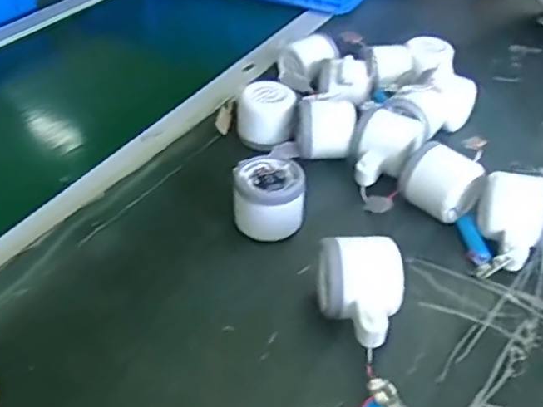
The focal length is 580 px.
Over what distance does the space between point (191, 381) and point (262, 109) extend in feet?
0.941

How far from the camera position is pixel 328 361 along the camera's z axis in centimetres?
40.6

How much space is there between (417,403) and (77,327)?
24.3cm

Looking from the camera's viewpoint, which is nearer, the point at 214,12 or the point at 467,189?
the point at 467,189

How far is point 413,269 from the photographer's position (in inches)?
18.62

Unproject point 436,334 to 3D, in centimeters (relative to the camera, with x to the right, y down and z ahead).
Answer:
(12.0, 9.6, 42.3)

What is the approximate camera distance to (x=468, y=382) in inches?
15.40

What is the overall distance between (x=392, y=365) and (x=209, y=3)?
2.735 ft

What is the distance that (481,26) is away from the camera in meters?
0.895

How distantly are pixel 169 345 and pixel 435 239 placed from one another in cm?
24.2

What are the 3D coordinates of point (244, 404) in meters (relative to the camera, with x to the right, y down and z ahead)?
(-0.018, 0.132, 0.382)

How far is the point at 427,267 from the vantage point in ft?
1.566

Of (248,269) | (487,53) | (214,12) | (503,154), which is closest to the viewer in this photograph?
(248,269)

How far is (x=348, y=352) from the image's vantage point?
0.410m

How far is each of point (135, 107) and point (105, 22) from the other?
20.5cm

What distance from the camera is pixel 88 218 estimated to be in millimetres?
487

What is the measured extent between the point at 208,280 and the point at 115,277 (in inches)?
2.86

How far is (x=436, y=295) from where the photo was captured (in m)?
0.452

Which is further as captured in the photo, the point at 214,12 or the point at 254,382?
the point at 214,12

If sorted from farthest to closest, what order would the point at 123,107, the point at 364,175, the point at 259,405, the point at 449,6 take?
the point at 123,107
the point at 449,6
the point at 364,175
the point at 259,405

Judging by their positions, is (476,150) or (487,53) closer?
(476,150)

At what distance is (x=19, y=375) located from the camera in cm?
38.5

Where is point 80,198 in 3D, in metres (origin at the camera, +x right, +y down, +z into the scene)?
(-0.166, -0.005, 0.501)
